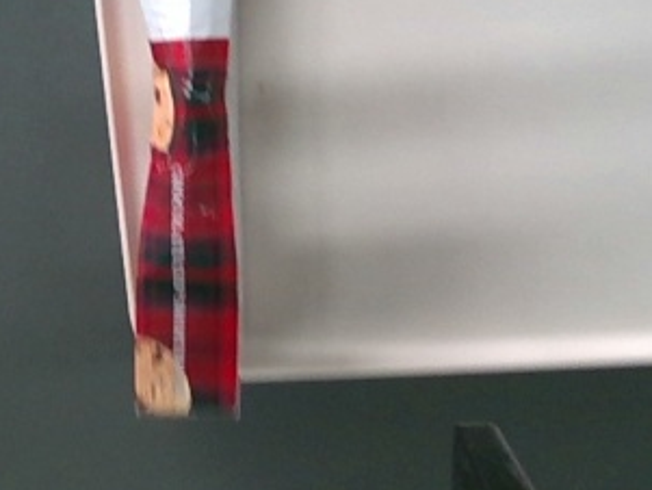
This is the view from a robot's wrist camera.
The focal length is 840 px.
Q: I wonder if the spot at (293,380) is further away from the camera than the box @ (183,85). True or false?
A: true
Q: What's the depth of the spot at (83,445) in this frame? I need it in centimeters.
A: Maybe 41 cm.
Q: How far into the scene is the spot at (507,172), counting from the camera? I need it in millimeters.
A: Somewhere near 369 mm.
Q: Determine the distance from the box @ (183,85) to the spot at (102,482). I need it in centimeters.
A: It's about 23 cm.
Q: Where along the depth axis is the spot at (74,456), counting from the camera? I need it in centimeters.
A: Around 41 cm.
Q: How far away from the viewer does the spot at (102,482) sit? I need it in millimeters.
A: It's 413 mm away.
